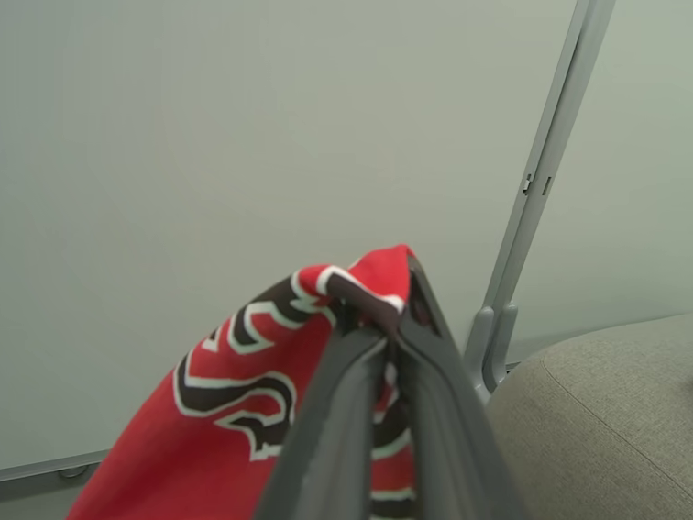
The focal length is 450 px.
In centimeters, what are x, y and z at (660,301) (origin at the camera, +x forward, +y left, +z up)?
(111.5, -83.0, -11.0)

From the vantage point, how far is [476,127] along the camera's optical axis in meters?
0.642

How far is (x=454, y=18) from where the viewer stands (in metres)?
0.548

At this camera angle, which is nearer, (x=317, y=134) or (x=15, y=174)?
(x=15, y=174)

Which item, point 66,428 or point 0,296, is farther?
point 66,428

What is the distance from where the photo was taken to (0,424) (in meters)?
0.555

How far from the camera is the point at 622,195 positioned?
0.852 m

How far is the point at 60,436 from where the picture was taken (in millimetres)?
596

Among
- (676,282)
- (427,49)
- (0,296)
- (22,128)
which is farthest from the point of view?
(676,282)

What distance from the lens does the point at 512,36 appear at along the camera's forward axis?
0.595 meters

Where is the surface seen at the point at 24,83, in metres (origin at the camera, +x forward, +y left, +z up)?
(0.411, 0.293, 0.160)

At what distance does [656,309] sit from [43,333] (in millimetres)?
1318

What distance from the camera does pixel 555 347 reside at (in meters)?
0.581

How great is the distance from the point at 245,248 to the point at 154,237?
0.107 m

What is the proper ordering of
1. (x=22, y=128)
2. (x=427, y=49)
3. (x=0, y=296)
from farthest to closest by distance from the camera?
(x=427, y=49) > (x=0, y=296) > (x=22, y=128)

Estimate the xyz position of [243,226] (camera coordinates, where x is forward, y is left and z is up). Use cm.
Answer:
(56.6, 12.6, 4.3)

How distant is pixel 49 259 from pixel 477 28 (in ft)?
1.910

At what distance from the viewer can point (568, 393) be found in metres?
0.497

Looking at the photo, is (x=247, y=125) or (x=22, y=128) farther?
(x=247, y=125)

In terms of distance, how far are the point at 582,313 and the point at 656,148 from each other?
1.263ft

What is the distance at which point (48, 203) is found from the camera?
1.532 ft

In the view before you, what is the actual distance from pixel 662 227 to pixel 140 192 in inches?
41.55

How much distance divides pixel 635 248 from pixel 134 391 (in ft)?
3.324
